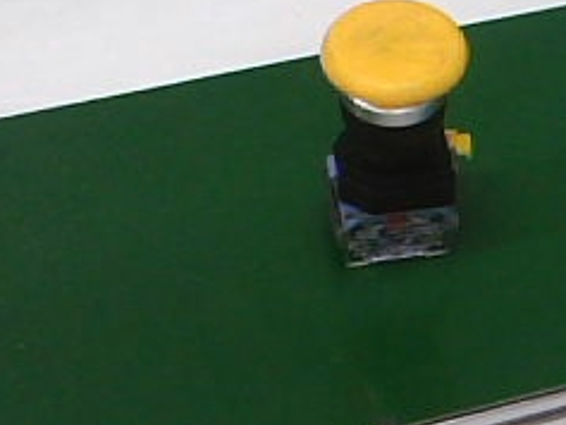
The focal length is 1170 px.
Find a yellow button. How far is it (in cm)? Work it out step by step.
Location: (397, 56)
Edge pixels: (321, 54), (469, 54)
Size in pixels = 469 - 321 = 148 px
Actual size: about 3.8 cm
Depth = focal length * actual size / size in pixels = 1170 * 3.8 / 148 = 30.0 cm
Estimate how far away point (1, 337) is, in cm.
33.8
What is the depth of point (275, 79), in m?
0.401
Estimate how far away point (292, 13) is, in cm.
52.8
